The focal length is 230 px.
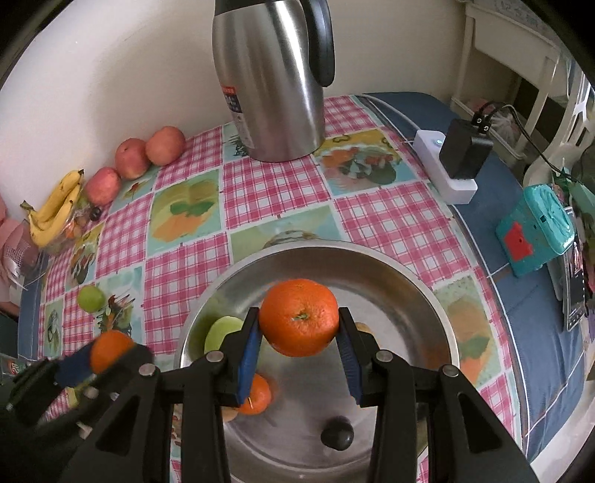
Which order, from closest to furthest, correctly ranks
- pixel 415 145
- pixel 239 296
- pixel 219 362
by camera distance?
pixel 219 362 < pixel 239 296 < pixel 415 145

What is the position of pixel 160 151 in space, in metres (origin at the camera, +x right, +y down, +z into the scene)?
(-0.222, -0.170, 0.296)

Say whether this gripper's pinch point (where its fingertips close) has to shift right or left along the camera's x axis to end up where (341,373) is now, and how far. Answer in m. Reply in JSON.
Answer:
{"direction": "right", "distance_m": 0.037}

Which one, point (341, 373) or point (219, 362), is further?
point (341, 373)

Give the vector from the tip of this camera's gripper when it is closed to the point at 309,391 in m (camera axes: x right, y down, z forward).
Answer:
(0.010, 0.079, 0.040)

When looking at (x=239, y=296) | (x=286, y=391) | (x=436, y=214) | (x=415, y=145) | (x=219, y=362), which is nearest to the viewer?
(x=219, y=362)

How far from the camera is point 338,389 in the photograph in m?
0.166

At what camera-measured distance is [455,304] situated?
0.179m

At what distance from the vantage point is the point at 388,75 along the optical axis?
0.322 m

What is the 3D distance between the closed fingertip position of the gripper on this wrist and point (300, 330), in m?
0.035

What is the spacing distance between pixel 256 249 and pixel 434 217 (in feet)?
0.660

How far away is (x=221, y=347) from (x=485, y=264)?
26.4 cm

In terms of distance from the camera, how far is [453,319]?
173 mm

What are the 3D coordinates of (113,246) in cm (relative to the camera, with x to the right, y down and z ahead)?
(-28.4, -1.3, 26.8)

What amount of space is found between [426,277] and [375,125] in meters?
0.249

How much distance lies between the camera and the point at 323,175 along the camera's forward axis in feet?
0.865

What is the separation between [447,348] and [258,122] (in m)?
0.297

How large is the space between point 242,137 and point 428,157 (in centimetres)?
24.7

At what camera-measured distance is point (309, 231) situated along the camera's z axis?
0.233 m

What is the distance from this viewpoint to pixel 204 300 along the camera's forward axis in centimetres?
18.2

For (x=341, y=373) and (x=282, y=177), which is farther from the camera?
(x=282, y=177)

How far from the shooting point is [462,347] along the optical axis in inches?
6.30

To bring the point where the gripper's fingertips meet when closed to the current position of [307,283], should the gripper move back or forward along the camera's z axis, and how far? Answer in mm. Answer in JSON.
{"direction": "back", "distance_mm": 21}

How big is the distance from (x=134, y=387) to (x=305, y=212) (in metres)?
0.221

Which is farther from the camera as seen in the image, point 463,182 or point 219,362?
point 463,182

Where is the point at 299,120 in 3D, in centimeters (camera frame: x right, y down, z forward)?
(0.3, -16.2, 23.9)

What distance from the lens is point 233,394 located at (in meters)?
0.063
